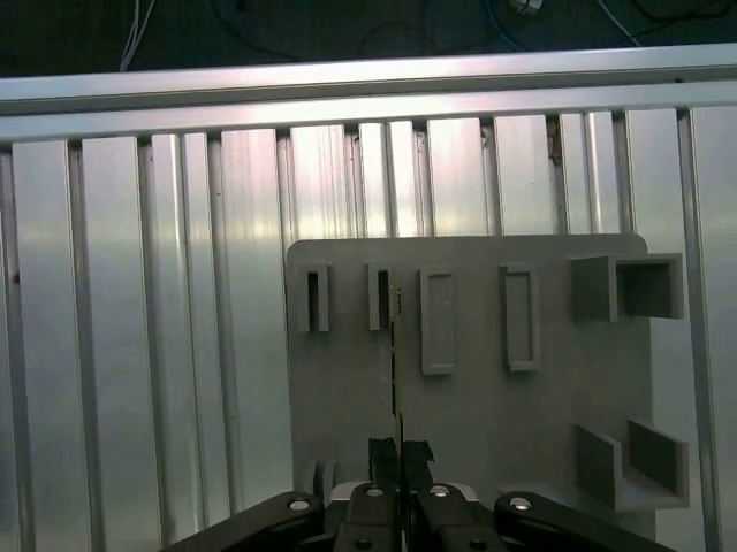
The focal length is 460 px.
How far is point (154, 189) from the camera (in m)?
0.26
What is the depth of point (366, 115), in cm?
26.4
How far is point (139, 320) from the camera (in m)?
0.26
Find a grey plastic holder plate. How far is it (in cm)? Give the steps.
Location: (504, 376)
Edges: (291, 374), (650, 372)
Size in pixels = sqrt((650 - 291)**2 + (374 - 372)**2) = 359 px
Physical size ~ 20.5 cm
Distance from the camera = focal length * physical size / size in pixels = 460 * 20.5 / 359 = 26.3 cm
